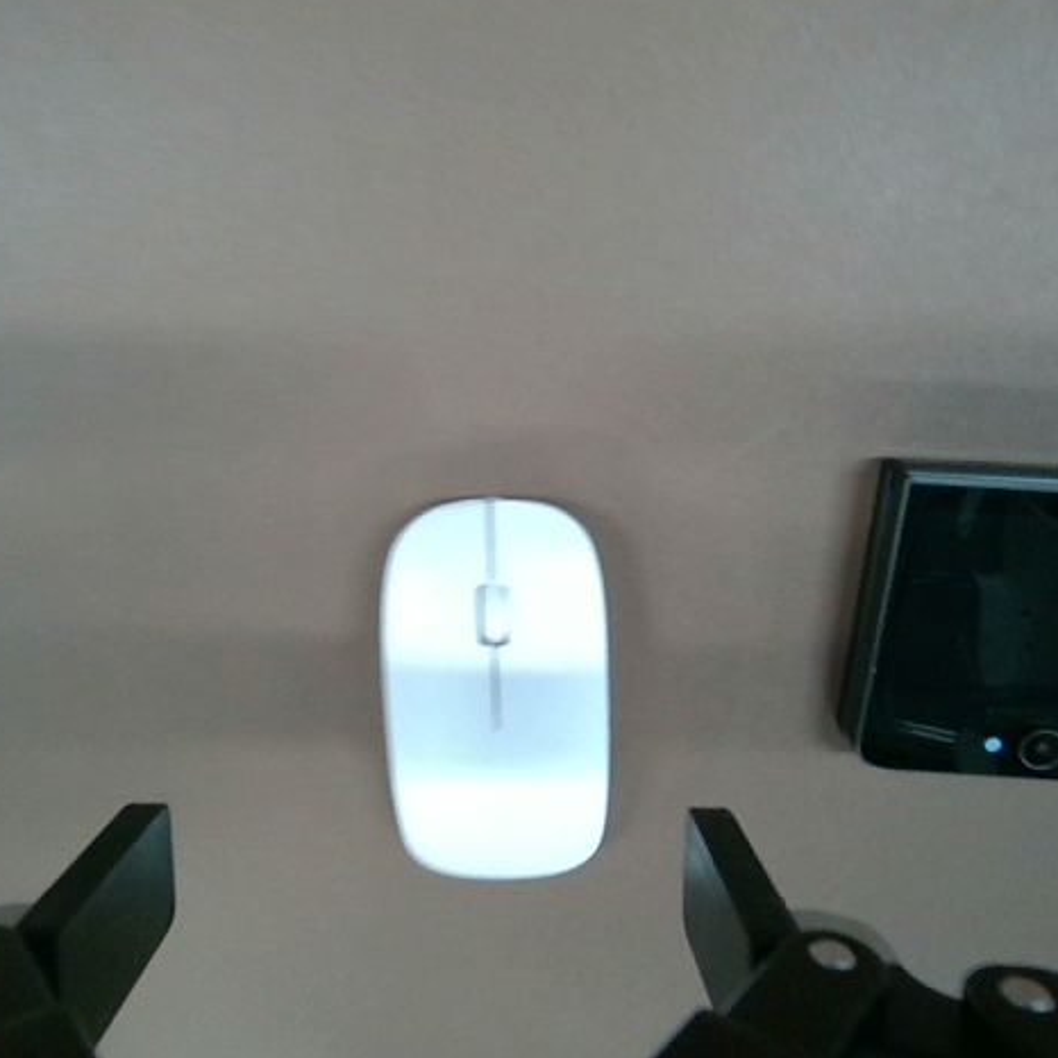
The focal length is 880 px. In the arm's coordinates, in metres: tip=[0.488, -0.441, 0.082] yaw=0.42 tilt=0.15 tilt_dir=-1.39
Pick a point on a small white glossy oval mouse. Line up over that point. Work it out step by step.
Small white glossy oval mouse: pixel (493, 686)
Where the gripper would land: (452, 711)
Gap right in the picture ~ 0.010 m
Gap up in the picture ~ 0.006 m
Picture right, in the arm's axes = (cos(yaw), sin(yaw)) = (cos(0.42), sin(0.42)) = (0.913, 0.408)
Picture up, in the arm's axes = (-sin(yaw), cos(yaw)) = (-0.408, 0.913)
Move = gap right * picture right + gap up * picture up = 0.010 * (0.913, 0.408) + 0.006 * (-0.408, 0.913) = (0.007, 0.010) m
Target = tip + move = (0.488, -0.441) + (0.007, 0.010) = (0.495, -0.431) m
Length of the move = sqrt(0.007**2 + 0.010**2) = 0.012 m
Lined up before moving (within 0.02 m)? 0.012 < 0.02, so yes
